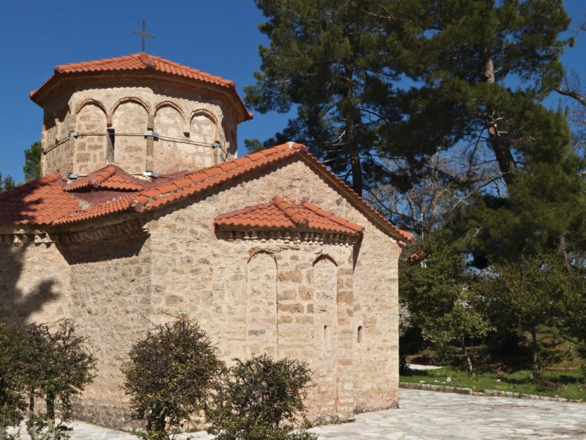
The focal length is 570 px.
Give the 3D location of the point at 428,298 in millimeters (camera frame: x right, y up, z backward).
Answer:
(4175, -2431, -17697)

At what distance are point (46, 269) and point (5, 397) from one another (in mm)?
3587

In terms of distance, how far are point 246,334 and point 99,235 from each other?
3.08 metres

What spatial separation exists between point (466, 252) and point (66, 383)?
15205 mm

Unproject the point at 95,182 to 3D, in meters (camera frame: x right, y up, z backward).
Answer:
(-3.87, 0.74, -11.29)

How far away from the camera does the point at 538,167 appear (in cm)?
1734

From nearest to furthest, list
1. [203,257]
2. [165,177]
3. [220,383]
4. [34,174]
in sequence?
[220,383] < [203,257] < [165,177] < [34,174]

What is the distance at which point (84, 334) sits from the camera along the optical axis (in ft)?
33.8

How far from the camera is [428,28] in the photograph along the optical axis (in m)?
19.7

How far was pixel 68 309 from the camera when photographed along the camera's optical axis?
10710 millimetres

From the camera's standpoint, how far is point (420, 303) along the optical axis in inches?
702

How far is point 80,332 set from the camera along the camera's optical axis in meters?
10.4

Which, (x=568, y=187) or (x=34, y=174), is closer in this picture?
(x=568, y=187)

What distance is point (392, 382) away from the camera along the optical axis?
11.7 metres

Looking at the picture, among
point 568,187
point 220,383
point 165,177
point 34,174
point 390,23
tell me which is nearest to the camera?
point 220,383

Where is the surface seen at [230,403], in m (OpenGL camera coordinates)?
(-0.66, -1.92, -6.03)

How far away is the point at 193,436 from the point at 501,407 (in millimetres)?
6933

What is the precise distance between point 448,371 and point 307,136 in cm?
1086

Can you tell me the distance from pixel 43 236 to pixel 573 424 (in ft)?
33.0

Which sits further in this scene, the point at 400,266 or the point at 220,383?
the point at 400,266

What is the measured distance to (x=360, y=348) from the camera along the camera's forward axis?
1122 centimetres

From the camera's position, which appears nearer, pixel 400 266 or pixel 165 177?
pixel 165 177

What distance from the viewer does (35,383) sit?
7.00m
